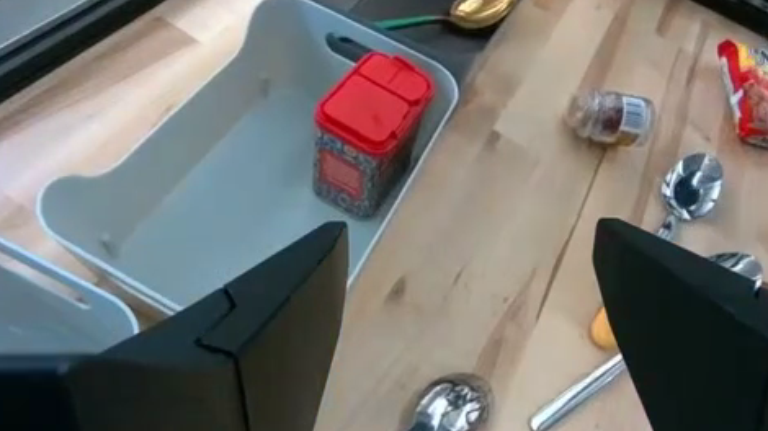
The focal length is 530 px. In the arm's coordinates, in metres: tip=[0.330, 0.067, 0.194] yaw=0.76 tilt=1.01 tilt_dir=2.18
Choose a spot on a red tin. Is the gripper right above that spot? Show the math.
Red tin: pixel (370, 136)
Going straight down, the gripper lands at: (358, 422)
Offset right in the picture ≈ -0.012 m, after correcting for the viewing angle (in raw pixels, the point is right of the landing spot)
Offset up in the picture ≈ 0.122 m
Picture right, in the arm's axes = (cos(yaw), sin(yaw)) = (cos(0.76), sin(0.76)) = (0.725, 0.689)
Picture up, in the arm's axes = (-sin(yaw), cos(yaw)) = (-0.689, 0.725)
Move = offset right * picture right + offset up * picture up = -0.012 * (0.725, 0.689) + 0.122 * (-0.689, 0.725) = (-0.093, 0.080) m
Goal = tip + move = (0.330, 0.067) + (-0.093, 0.080) = (0.237, 0.147) m
Distance to move = sqrt((-0.093)^2 + 0.080^2) = 0.123 m
Lined up (within 0.02 m)? 0.123 >= 0.02, so no
